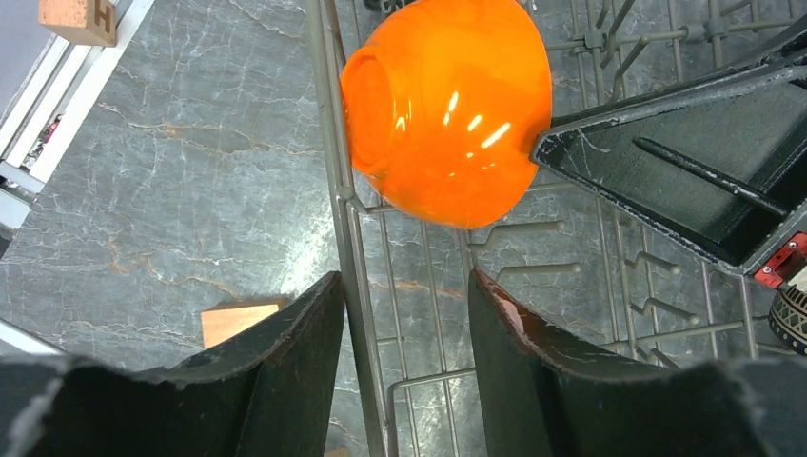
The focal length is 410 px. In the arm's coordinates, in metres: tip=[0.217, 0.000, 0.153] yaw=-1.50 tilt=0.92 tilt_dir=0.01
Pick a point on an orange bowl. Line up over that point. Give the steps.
Orange bowl: pixel (446, 78)
Spot straight below the gripper: (391, 262)
Gap right in the picture ≈ 0.017 m
Gap up in the picture ≈ 0.077 m
Picture right, in the arm's axes = (cos(yaw), sin(yaw)) = (cos(-1.50), sin(-1.50)) = (0.071, -0.997)
Picture up, in the arm's axes = (-sin(yaw), cos(yaw)) = (0.997, 0.071)
Move = gap right · picture right + gap up · picture up = 0.017 · (0.071, -0.997) + 0.077 · (0.997, 0.071) = (0.078, -0.011) m
Goal = tip + move = (0.217, 0.000) + (0.078, -0.011) = (0.295, -0.011) m
Length of the move = √(0.078² + (-0.011)²) = 0.079 m
Lined up to begin with (within 0.02 m)? 0.079 ≥ 0.02, so no
